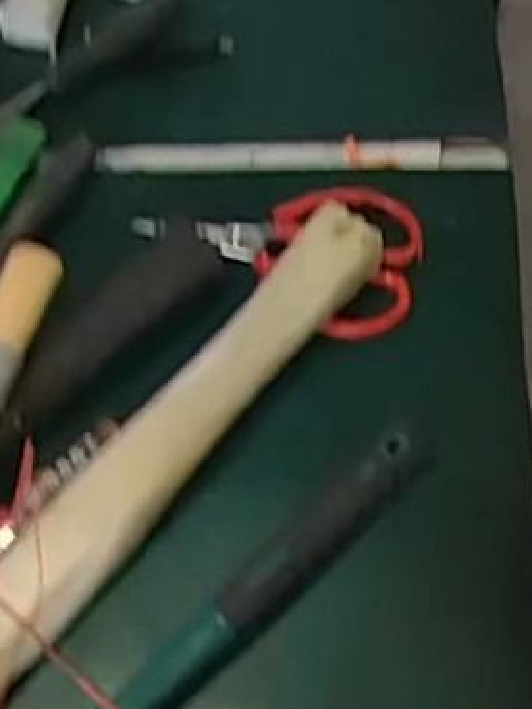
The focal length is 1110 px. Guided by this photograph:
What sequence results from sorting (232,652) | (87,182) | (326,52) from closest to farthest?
(232,652), (87,182), (326,52)

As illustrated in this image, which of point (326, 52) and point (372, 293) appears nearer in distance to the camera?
point (372, 293)

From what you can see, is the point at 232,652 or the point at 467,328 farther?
the point at 467,328

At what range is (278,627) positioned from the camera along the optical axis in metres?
0.530

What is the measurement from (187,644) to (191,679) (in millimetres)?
16

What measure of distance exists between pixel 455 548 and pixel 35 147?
1.128ft

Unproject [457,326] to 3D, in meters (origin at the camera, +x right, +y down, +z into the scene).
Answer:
(0.107, -0.015, 0.609)

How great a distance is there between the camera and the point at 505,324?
61.4cm

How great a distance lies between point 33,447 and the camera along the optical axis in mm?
572

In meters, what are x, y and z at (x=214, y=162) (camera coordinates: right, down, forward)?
(-0.029, -0.113, 0.672)

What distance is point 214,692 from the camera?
1.701 ft

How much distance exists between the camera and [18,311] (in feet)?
1.850

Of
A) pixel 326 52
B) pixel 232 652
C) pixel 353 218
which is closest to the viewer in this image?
pixel 232 652

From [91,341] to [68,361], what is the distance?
0.015 metres

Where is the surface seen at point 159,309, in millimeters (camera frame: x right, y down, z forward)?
(-55, -23, 595)

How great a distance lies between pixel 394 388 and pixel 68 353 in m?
0.170

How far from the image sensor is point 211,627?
0.516 metres

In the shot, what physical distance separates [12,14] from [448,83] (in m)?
0.288

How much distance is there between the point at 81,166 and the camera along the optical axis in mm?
657

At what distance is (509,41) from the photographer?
5.298ft

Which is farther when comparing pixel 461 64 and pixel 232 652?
pixel 461 64

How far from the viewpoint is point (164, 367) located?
599mm
